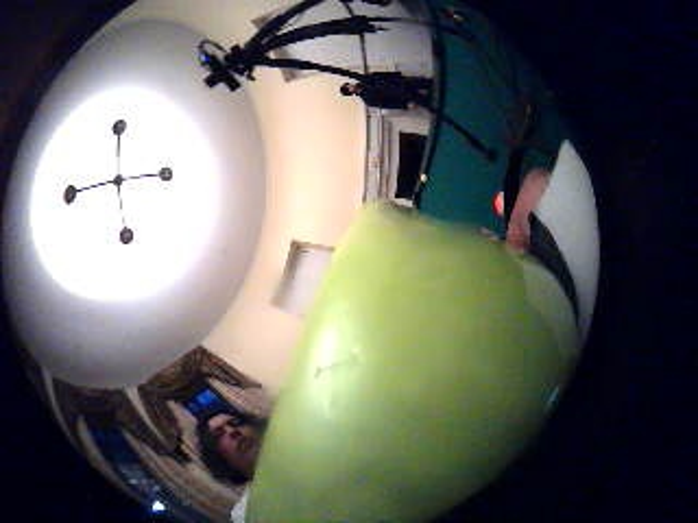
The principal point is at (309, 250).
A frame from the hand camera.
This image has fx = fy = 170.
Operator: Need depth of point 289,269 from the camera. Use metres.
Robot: 3.74m, roughly.
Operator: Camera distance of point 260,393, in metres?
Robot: Approximately 2.05m.
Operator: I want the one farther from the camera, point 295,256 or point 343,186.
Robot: Point 295,256.
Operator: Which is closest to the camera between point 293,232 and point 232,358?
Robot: Pretty sure it's point 232,358.
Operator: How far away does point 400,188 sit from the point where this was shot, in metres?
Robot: It's about 2.56m away.
